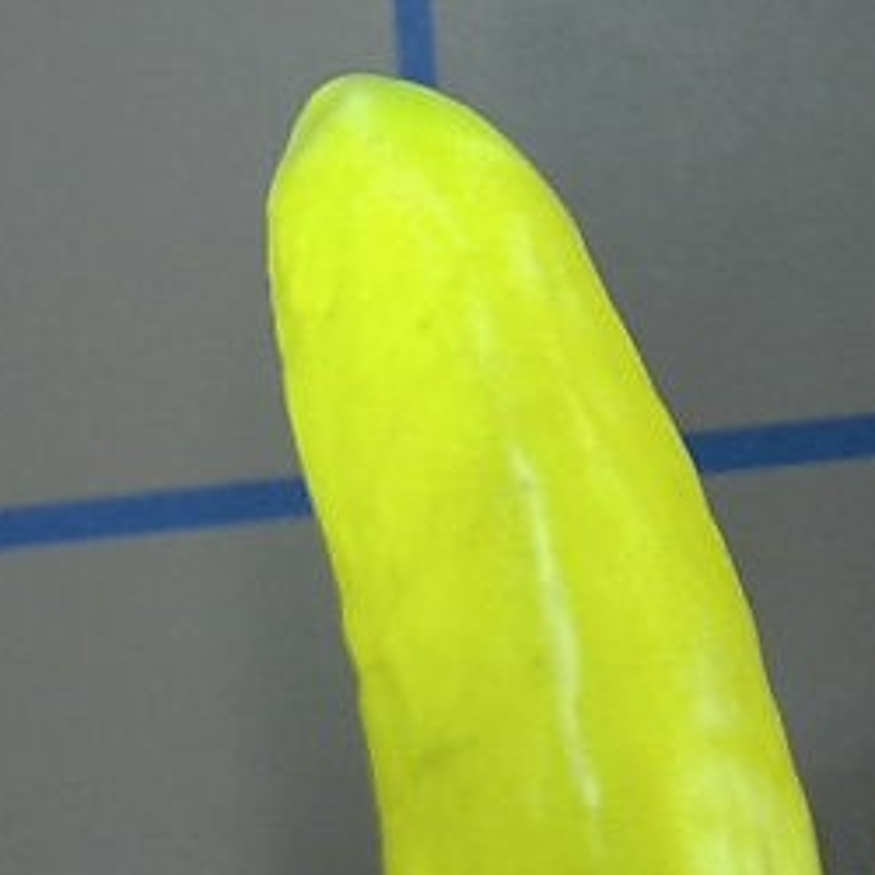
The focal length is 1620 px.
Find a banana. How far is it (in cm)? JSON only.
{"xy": [586, 785], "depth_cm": 12.3}
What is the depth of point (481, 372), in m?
0.14
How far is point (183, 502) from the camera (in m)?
0.40
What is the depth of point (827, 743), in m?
0.36
